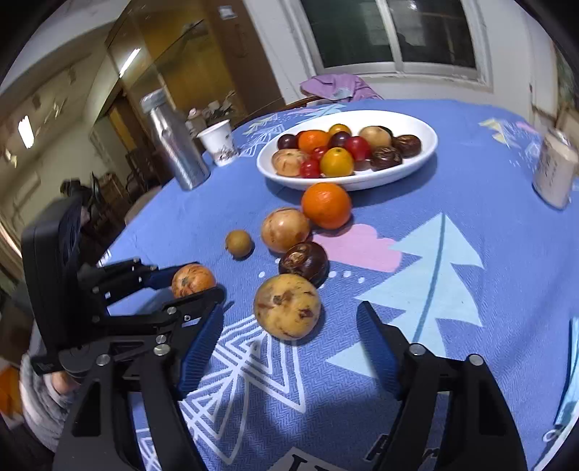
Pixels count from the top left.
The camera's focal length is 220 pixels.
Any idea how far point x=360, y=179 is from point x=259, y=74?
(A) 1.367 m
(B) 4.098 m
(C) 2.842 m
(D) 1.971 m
A
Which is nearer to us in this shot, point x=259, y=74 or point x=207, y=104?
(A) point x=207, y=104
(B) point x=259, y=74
B
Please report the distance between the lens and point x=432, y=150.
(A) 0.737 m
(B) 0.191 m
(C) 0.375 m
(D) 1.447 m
B
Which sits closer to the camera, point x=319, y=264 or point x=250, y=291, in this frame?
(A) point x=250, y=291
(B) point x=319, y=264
B
